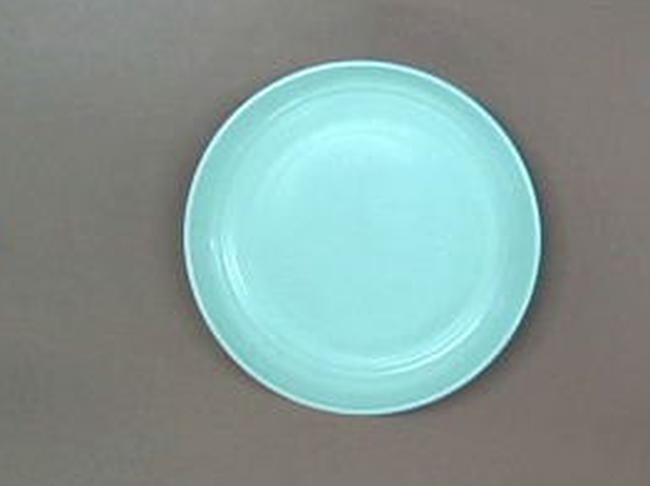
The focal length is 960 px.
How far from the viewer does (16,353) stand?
60.4 centimetres

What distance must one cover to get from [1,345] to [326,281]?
0.663ft

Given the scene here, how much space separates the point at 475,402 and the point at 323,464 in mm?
98

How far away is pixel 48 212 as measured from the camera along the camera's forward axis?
59.1 cm

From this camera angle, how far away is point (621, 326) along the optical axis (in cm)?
54.3

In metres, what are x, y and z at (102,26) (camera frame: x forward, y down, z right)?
(0.574, -0.125, -0.126)

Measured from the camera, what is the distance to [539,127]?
0.539m

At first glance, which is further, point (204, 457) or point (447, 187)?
point (204, 457)

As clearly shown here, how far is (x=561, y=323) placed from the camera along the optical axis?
1.799 feet

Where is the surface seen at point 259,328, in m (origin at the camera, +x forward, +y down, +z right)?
(0.567, 0.049, -0.036)

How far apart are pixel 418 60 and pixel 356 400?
0.650ft

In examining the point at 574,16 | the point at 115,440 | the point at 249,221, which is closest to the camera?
the point at 574,16

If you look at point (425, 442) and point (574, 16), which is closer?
point (574, 16)

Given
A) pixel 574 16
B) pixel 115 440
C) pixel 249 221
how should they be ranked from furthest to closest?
pixel 115 440, pixel 249 221, pixel 574 16

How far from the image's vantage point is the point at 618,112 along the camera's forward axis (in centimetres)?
53.1

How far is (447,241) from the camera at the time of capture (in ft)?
1.795

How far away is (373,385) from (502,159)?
15.0 centimetres

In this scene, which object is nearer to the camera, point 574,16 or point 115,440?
point 574,16

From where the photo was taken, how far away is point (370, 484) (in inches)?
22.71

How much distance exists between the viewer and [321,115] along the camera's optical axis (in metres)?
0.550

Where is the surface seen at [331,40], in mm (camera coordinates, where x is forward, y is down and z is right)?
(553, -116, 5)

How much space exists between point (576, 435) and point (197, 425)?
0.743 feet

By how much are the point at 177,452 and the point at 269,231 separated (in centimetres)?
14.7
